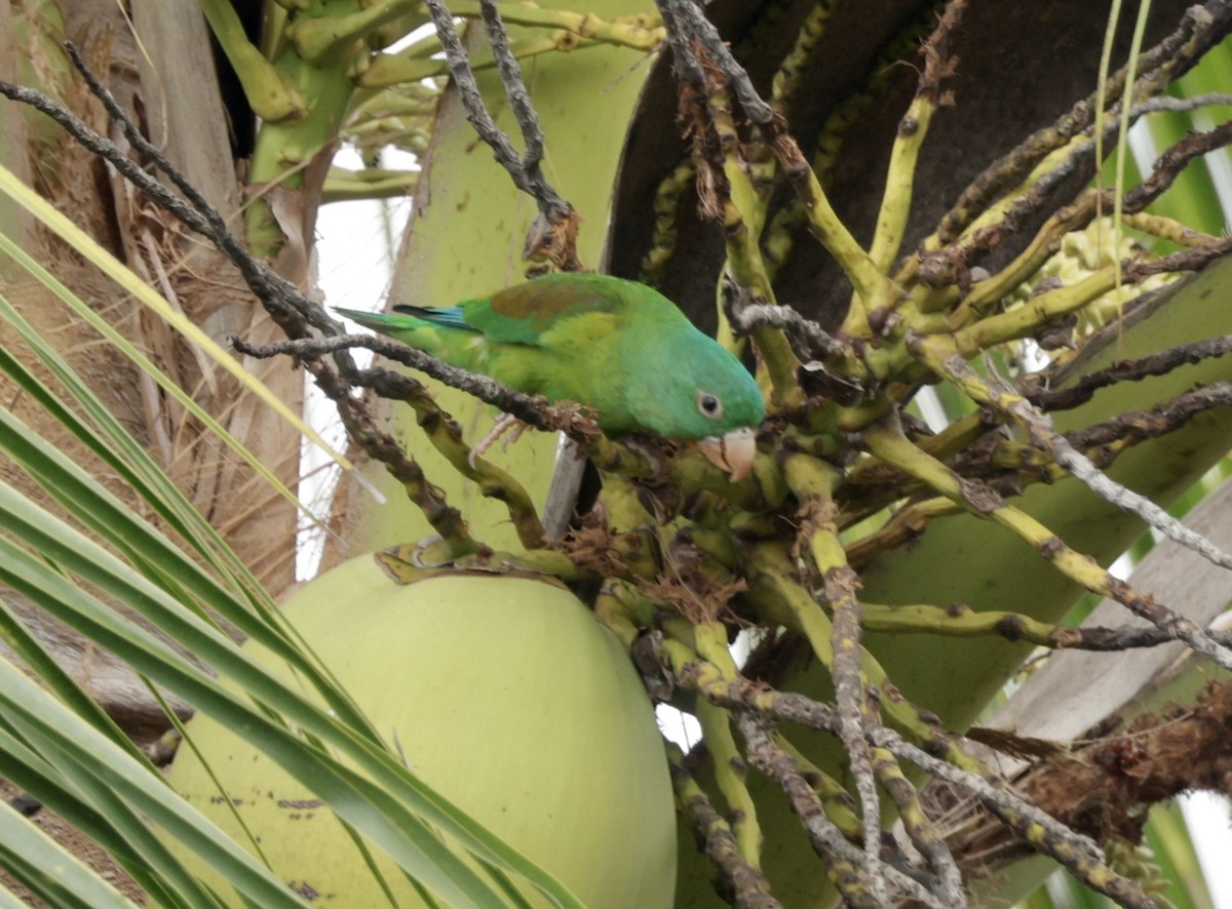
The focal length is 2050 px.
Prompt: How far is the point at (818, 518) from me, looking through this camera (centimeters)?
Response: Roughly 84 cm from the viewpoint.

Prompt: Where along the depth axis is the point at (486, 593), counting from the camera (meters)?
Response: Roughly 0.87 m from the viewpoint.

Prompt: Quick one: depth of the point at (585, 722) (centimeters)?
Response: Around 84 cm.

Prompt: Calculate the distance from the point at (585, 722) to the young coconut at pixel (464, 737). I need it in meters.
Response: The distance is about 0.05 m.

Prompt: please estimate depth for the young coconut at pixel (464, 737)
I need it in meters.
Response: It's 0.81 m away.

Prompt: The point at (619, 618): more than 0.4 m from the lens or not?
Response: Yes.

